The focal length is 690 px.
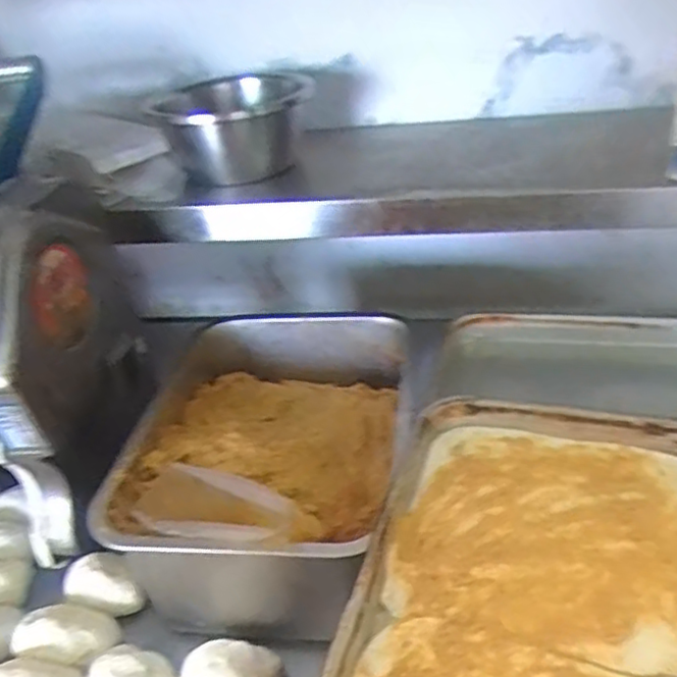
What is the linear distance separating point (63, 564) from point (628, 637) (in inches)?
20.85

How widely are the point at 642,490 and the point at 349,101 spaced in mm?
718

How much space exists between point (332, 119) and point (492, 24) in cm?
40.3

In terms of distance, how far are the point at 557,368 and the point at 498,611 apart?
0.343 metres

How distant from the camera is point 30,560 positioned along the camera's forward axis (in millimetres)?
702

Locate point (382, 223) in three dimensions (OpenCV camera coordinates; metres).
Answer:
(0.047, -0.123, 0.736)

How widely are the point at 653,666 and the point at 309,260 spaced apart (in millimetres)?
753

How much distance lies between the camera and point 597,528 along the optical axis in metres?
0.471

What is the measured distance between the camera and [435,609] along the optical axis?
0.427 metres

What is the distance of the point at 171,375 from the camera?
763 mm

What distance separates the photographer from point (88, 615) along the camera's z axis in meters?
0.628

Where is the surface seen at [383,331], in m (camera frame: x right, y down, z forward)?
(0.054, -0.008, 0.821)

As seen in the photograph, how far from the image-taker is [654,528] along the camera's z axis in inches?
18.44

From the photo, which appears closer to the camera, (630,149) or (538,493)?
(538,493)

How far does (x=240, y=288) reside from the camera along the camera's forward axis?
1105mm

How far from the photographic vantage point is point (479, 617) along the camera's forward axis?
41.7 cm

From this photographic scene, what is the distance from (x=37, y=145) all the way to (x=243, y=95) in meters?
0.255

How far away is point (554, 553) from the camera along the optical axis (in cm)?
45.7

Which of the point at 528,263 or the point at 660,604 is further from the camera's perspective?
the point at 528,263

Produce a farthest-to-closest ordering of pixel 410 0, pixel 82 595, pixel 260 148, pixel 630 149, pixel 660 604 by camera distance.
pixel 410 0 → pixel 260 148 → pixel 630 149 → pixel 82 595 → pixel 660 604

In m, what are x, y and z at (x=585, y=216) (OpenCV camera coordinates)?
(0.256, -0.126, 0.713)

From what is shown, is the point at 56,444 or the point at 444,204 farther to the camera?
the point at 444,204

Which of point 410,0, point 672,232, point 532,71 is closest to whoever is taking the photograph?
point 532,71
